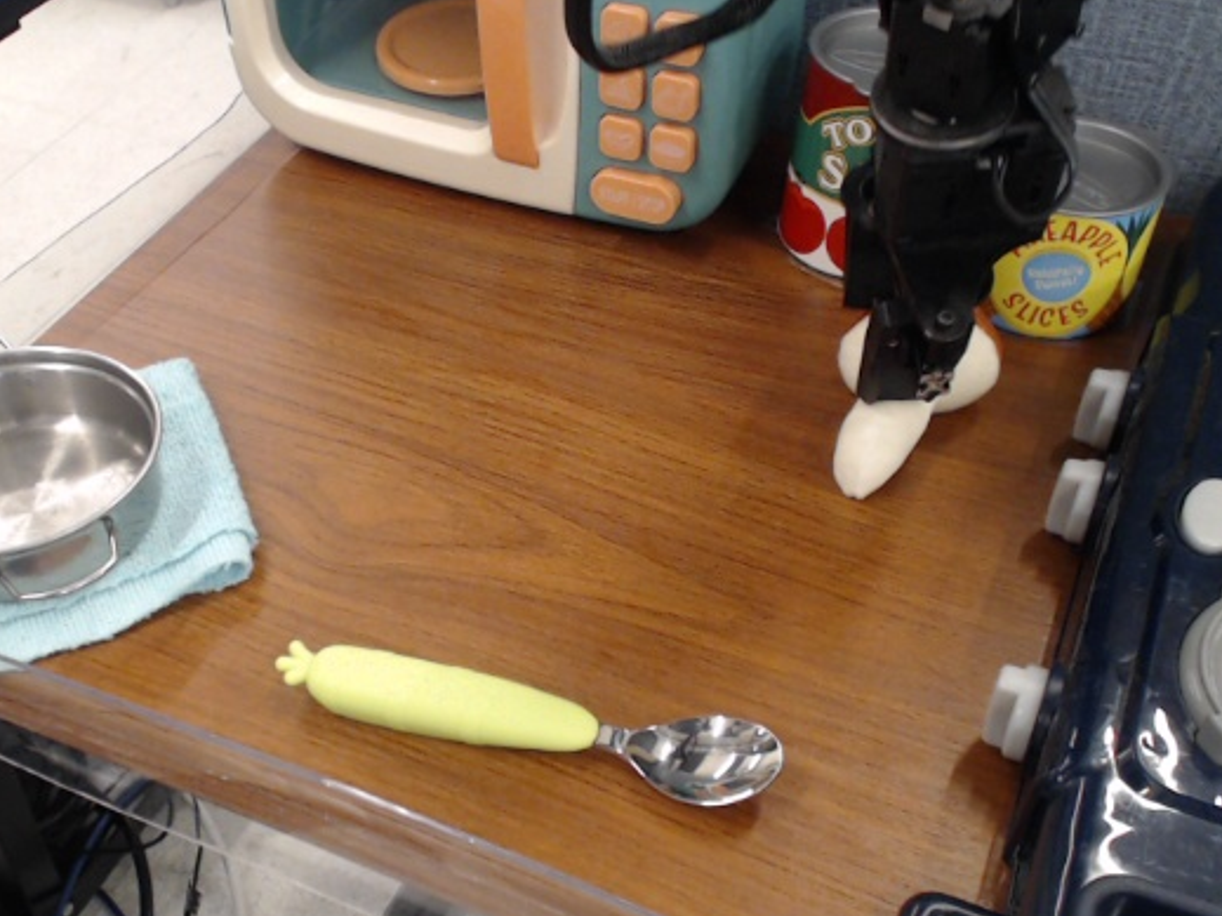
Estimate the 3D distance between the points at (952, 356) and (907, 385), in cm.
4.2
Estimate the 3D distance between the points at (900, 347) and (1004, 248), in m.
0.041
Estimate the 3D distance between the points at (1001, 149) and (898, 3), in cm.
5.4
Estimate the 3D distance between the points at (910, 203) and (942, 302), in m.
0.030
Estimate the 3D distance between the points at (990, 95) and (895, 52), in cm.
2.8
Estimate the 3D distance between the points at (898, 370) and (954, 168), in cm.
7.8
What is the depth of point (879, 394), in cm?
46.8
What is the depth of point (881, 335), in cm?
44.0
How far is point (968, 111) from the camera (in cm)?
38.7
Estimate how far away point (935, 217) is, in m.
0.424
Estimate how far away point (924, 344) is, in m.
0.435
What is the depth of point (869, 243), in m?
0.483
